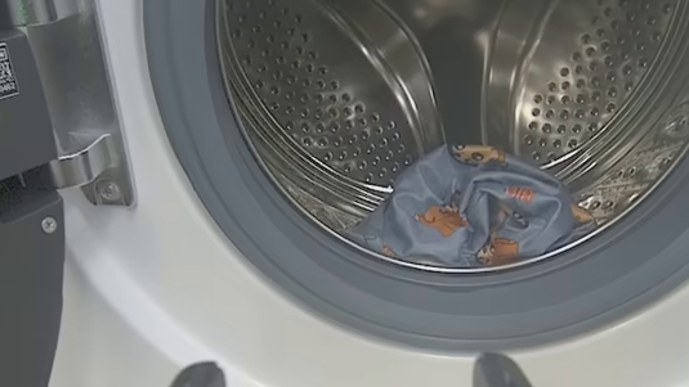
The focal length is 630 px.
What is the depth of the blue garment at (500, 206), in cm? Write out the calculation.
Physical size: about 13.8 cm
Endpoints: (380, 206), (577, 206)
Apparent size = 577 - 380 = 197 px
Distance = focal length * physical size / apparent size = 630 * 13.8 / 197 = 44.1 cm
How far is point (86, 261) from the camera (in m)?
0.336
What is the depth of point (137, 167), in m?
0.319
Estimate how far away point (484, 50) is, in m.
0.586
